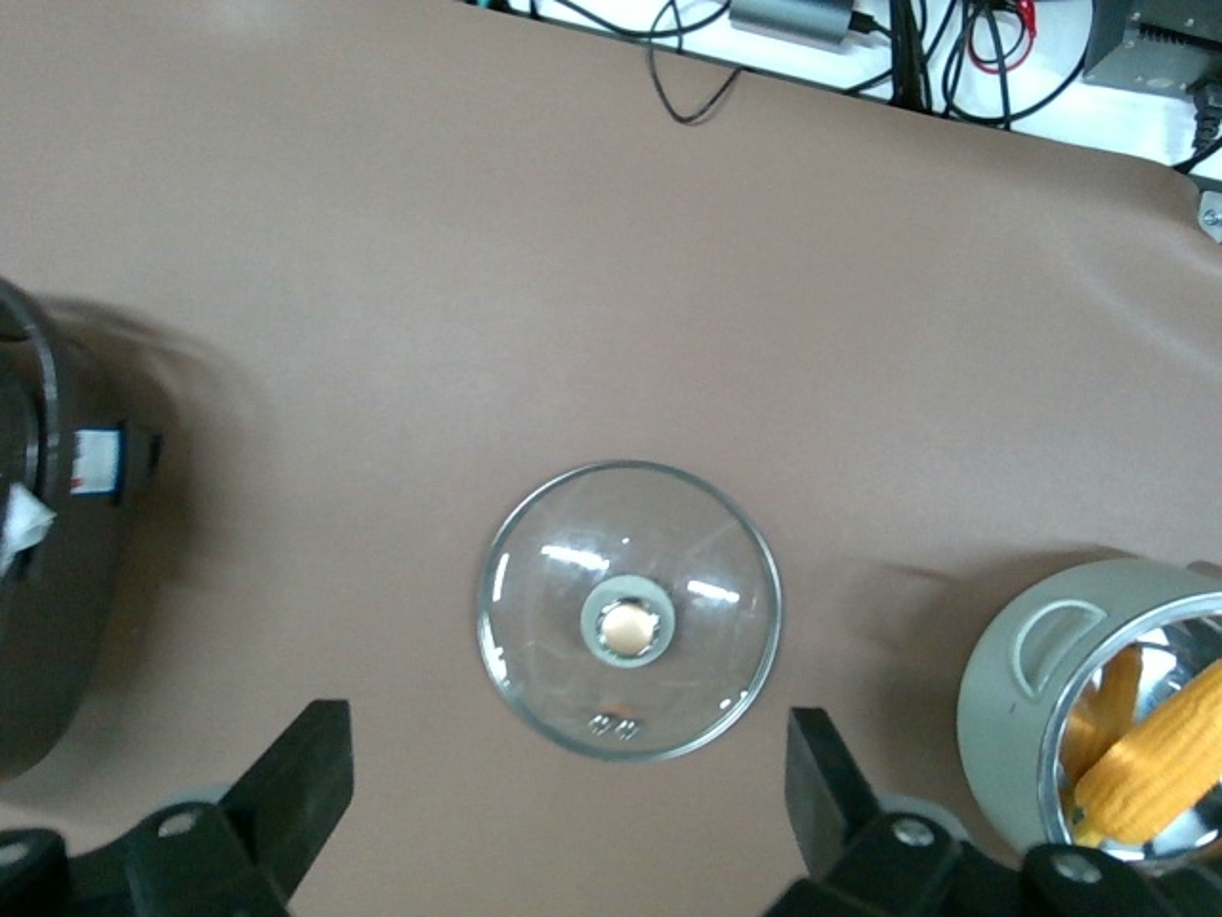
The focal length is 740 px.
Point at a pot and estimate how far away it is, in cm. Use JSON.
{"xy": [1024, 705], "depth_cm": 47.4}
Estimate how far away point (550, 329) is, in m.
0.597
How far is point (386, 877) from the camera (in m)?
0.599
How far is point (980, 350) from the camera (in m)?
0.587
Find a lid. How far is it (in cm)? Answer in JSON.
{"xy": [554, 574], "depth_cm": 59.3}
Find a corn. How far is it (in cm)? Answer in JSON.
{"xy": [1156, 755], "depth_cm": 49.0}
